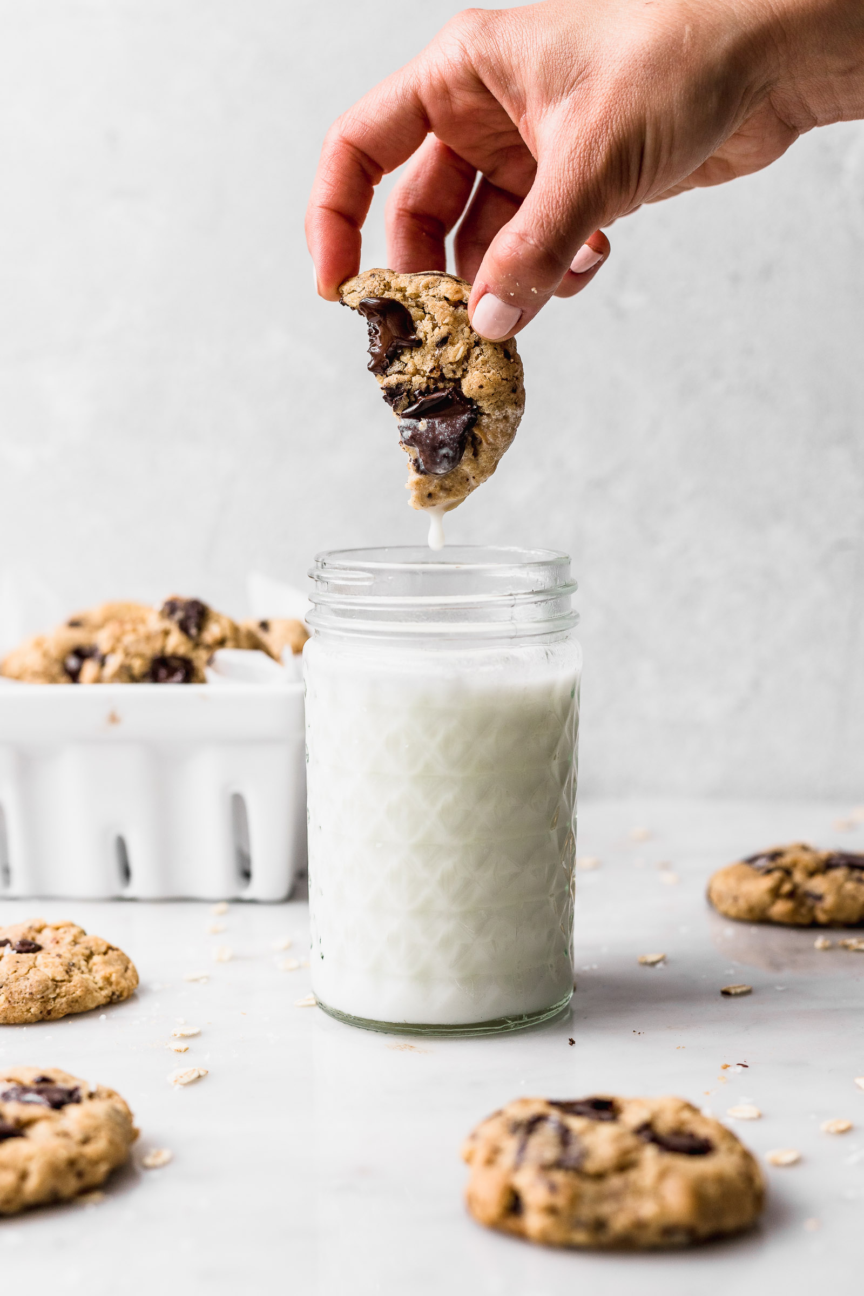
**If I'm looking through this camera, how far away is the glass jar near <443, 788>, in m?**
0.552 m.

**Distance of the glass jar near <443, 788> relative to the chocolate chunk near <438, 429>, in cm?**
9.7 cm.

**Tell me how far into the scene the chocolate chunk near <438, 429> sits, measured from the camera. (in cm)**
55.2 cm.

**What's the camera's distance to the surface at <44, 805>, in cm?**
70.4 cm.

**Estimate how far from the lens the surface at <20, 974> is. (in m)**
0.582 m.

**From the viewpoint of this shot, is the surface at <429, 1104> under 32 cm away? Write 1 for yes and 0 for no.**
0

